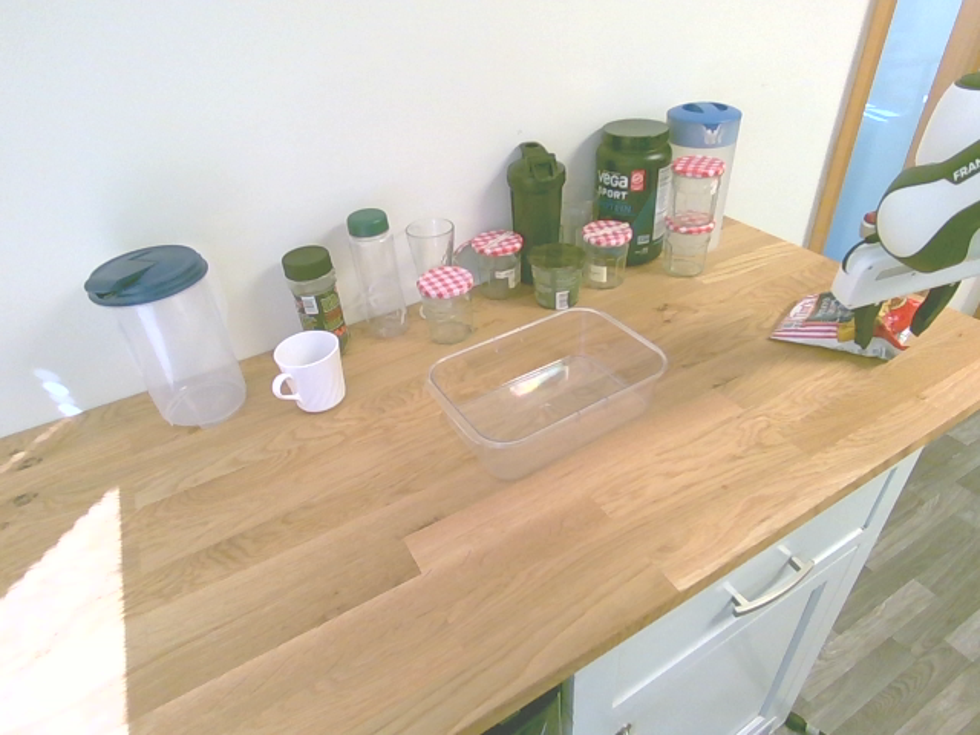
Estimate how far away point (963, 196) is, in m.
0.493
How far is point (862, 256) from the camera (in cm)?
69.0
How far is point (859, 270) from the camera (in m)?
0.691
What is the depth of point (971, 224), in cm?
49.5
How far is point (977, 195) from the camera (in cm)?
48.2
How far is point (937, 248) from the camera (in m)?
0.530
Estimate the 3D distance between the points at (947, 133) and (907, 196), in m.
0.109
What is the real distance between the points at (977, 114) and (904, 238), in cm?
13.8
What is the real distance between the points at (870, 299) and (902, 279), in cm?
3.9
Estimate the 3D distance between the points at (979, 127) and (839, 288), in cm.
21.0
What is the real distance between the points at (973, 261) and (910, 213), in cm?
7.4
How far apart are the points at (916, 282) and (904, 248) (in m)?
0.204
